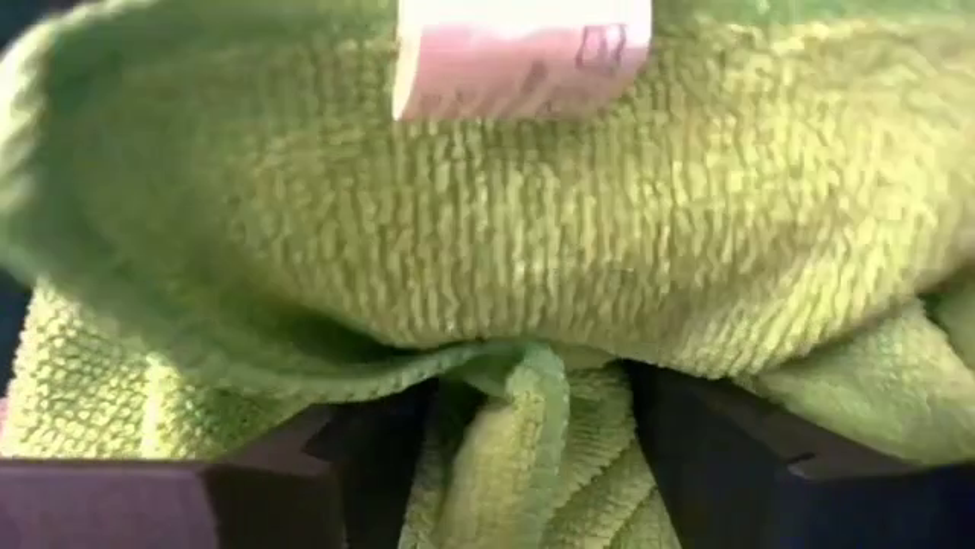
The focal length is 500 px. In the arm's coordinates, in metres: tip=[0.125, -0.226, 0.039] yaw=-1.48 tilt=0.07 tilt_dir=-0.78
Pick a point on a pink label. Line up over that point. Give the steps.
Pink label: at (518, 55)
Where the gripper would land: (536, 364)
Error right in the picture ~ -0.009 m
Error up in the picture ~ 0.059 m
Picture right, in the arm's axes = (cos(yaw), sin(yaw)) = (cos(-1.48), sin(-1.48)) = (0.091, -0.996)
Picture up, in the arm's axes = (-sin(yaw), cos(yaw)) = (0.996, 0.091)
Move = error right * picture right + error up * picture up = -0.009 * (0.091, -0.996) + 0.059 * (0.996, 0.091) = (0.058, 0.014) m
New position = tip + move = (0.125, -0.226) + (0.058, 0.014) = (0.183, -0.212) m
Distance to move = sqrt(0.058**2 + 0.014**2) = 0.060 m
Lined up to begin with (within 0.02 m)? 0.060 >= 0.02, so no
